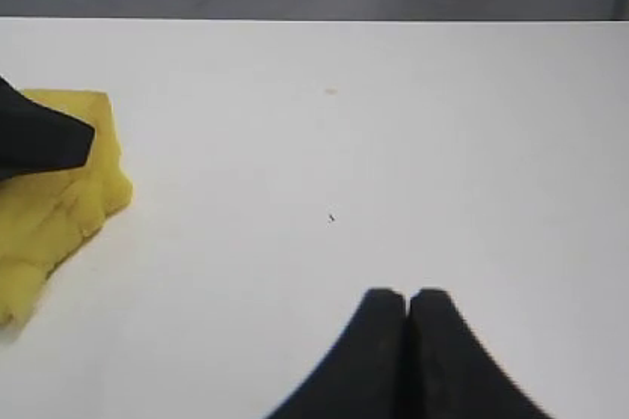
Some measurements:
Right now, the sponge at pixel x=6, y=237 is 11 in from the gripper tips.
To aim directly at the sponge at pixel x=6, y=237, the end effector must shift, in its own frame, down.
